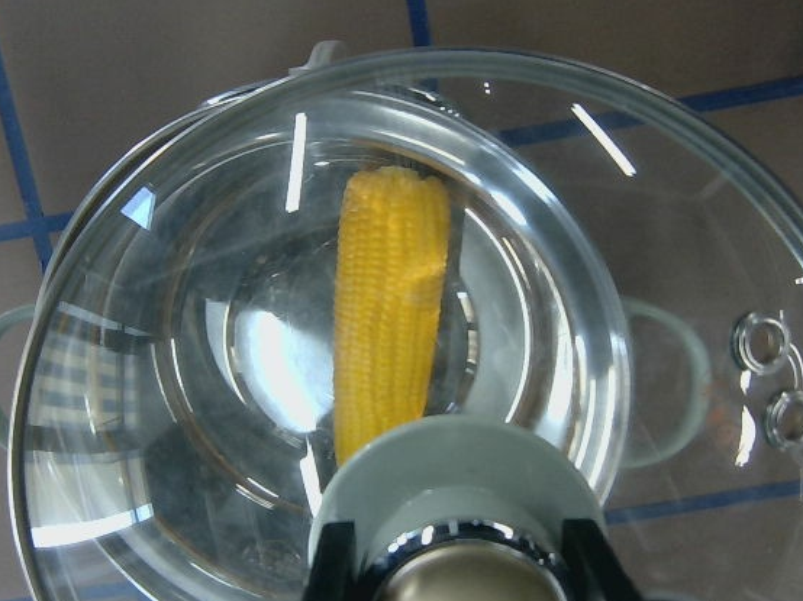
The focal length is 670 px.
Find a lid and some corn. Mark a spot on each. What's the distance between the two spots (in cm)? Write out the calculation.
Lid: at (573, 310), depth ≈ 26.7 cm
Corn: at (396, 212), depth ≈ 25.8 cm
Offset across the image ≈ 8.0 cm
Depth offset = 26.7 − 25.8 = 0.9 cm
Total distance = √(offset across the image² + depth offset²) = √(8.0² + 0.9²) = 8.1 cm
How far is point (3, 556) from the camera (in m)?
0.440
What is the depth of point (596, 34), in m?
0.373
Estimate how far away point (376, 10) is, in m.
0.372
